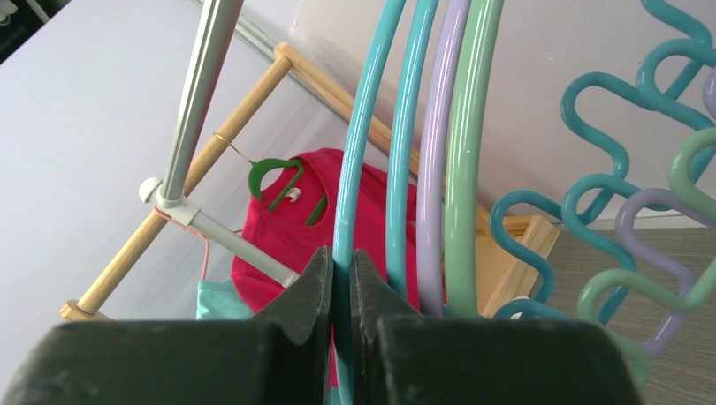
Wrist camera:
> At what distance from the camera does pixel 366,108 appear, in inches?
Around 4.7 in.
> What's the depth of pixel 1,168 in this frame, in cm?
That's 60.3 cm.
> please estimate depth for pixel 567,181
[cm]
60.8 cm or so.
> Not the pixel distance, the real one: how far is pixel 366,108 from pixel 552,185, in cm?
61.0 cm or so.
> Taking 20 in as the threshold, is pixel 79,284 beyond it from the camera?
Yes
